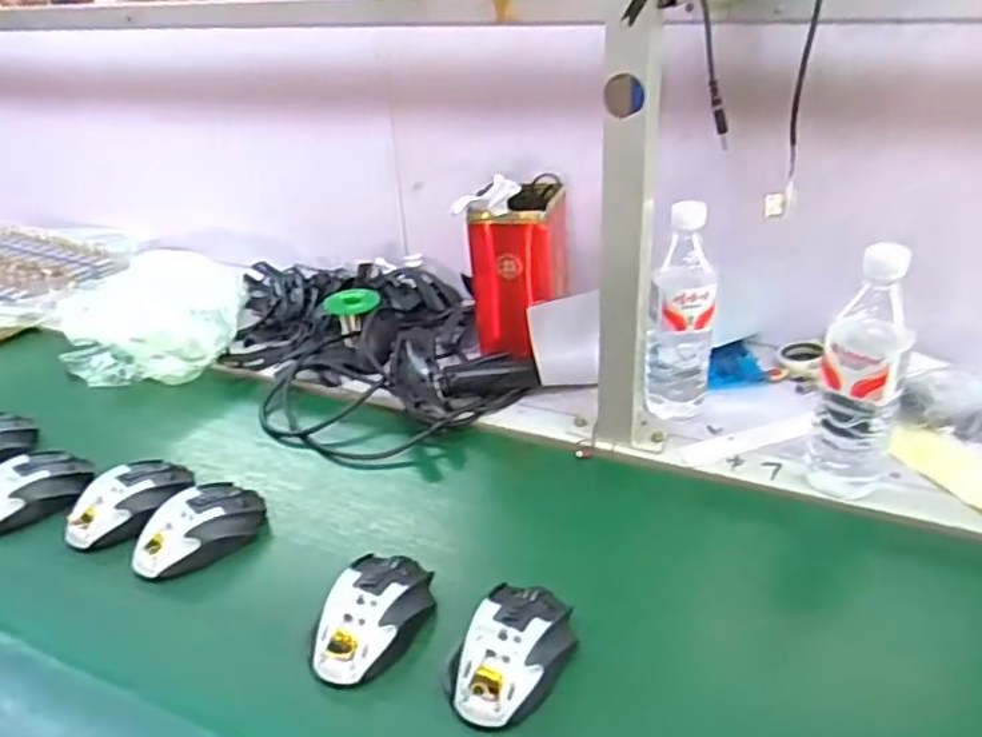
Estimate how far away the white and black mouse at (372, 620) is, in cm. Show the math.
Opposite edges: (413, 558), (322, 683)
Real size: about 11.7 cm
Apparent size = sqrt((413 - 322)^2 + (683 - 558)^2) = 155 px
Focal length: about 750 px
Depth = focal length * real size / apparent size = 750 * 11.7 / 155 = 56.6 cm
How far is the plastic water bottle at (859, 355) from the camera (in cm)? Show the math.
Opposite edges: (893, 242), (834, 498)
Real size: about 22.4 cm
Apparent size = sqrt((893 - 834)^2 + (498 - 242)^2) = 263 px
Depth = focal length * real size / apparent size = 750 * 22.4 / 263 = 63.9 cm
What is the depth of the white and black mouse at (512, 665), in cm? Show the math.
Opposite edges: (548, 589), (468, 725)
Real size: about 11.2 cm
Apparent size = sqrt((548 - 468)^2 + (725 - 589)^2) = 158 px
Depth = focal length * real size / apparent size = 750 * 11.2 / 158 = 53.2 cm
